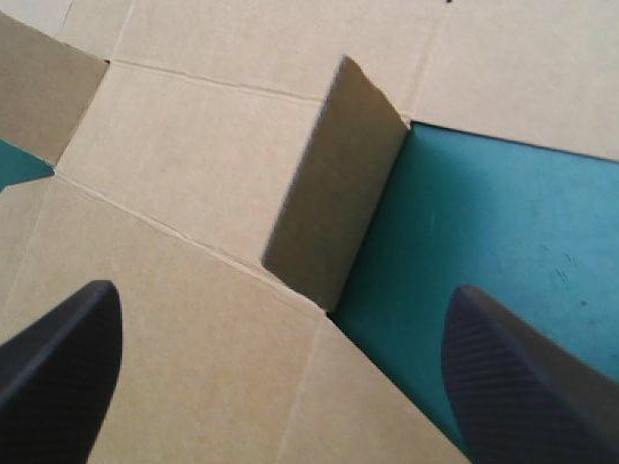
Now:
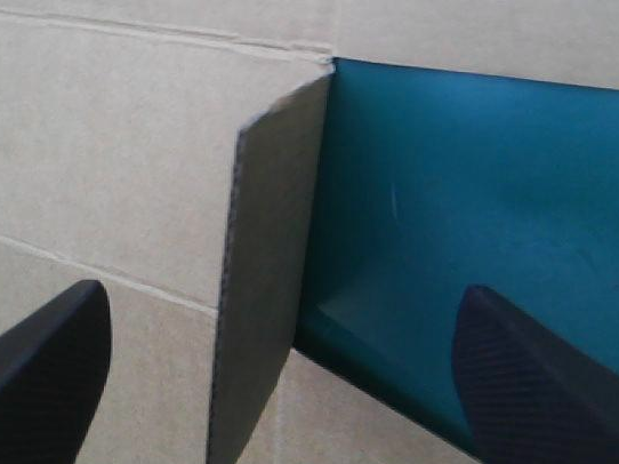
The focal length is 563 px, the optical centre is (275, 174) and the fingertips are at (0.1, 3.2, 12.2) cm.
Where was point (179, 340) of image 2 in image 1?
[247, 308]
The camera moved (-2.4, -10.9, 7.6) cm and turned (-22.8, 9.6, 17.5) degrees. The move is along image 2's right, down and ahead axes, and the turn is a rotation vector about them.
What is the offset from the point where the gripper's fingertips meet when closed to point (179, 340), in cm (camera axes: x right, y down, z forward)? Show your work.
In image 1: (247, 308)
Lens distortion: small
With the camera's turn undone = (247, 308) rotated by (22.8, -9.6, -17.5) degrees = (160, 101)
Disparity in y = 101 - 340 = -239 px
Pixels from centre = 101 - 174 = -73 px
Depth = (focal length × move down - pixels from centre × move ahead) / disparity = (563 × (-10.9) - (-73) × 7.6) / (-239) = (-6136.7 - (-554.8)) / (-239) = -5581.9 / (-239) = 23.4 cm
Right of the camera = (x - centre x) × depth / focal length = (179 - 275) × 23.4 / 563 = -4.0 cm
Down from the camera = (y - centre y) × depth / focal length = (340 - 174) × 23.4 / 563 = 6.9 cm
Offset = (right, down, depth) - fingertips = (-4.0, 6.9, 23.4) - (0.1, 3.2, 12.2) = (-4.1, 3.7, 11.2) cm
If I closed now, would that point be between the fingertips? no
